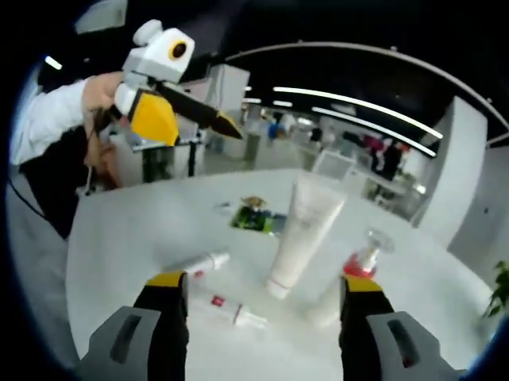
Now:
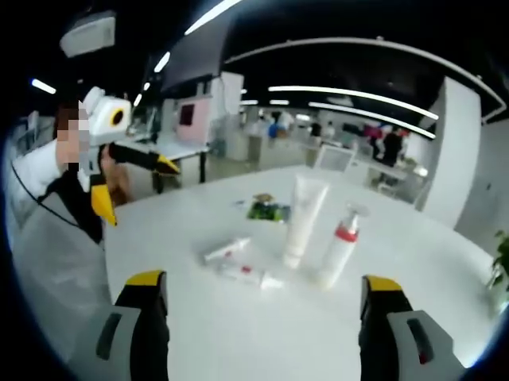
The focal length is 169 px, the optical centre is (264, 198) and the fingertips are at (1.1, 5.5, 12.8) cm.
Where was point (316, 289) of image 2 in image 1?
[308, 330]
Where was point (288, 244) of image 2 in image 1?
[276, 269]
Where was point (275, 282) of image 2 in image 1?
[255, 319]
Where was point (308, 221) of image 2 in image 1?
[307, 241]
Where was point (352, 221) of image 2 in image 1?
[371, 256]
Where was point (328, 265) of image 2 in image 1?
[324, 304]
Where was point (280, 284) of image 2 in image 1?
[261, 323]
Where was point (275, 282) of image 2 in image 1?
[255, 321]
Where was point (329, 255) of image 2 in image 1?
[328, 294]
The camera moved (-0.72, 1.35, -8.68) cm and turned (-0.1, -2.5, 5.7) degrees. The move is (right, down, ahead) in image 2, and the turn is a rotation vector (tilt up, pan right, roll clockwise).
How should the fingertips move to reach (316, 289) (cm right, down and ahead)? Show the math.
Same point in image 1: (308, 330)
Lens distortion: too large to triangulate
Depth by eye ~ 27.0 cm
Right of the camera ~ 9.8 cm
Down from the camera ~ 17.0 cm
From the fingertips = (right, down, depth) - fingertips = (9.8, 17.0, 27.0) - (1.1, 5.5, 12.8) = (8.7, 11.5, 14.2) cm
Between the fingers? no
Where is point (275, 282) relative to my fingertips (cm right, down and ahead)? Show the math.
Same point in image 1: (255, 319)
Lens distortion: too large to triangulate
Depth by eye ~ 25.8 cm
Right of the camera ~ 1.9 cm
Down from the camera ~ 14.1 cm
From the fingertips = (right, down, depth) - fingertips = (1.9, 14.1, 25.8) - (1.1, 5.5, 12.8) = (0.8, 8.6, 13.0) cm
Between the fingers? no
